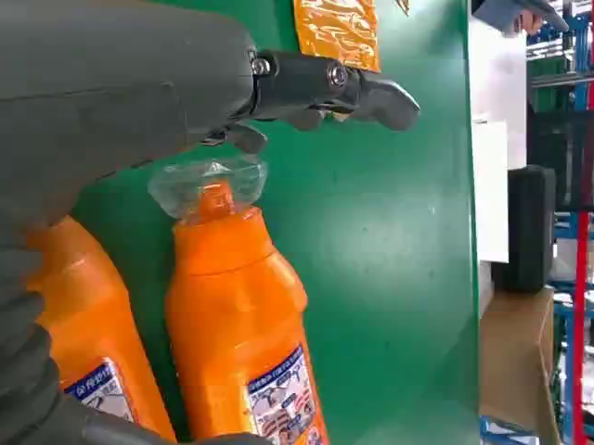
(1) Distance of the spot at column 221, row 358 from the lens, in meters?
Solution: 0.197m
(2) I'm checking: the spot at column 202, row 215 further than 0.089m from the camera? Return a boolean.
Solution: True
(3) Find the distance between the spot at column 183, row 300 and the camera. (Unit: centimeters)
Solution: 20.3cm
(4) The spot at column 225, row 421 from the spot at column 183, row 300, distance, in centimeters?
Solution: 6.5cm
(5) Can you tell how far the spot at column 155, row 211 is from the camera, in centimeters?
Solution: 23.1cm
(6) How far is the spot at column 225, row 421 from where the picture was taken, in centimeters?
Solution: 20.3cm
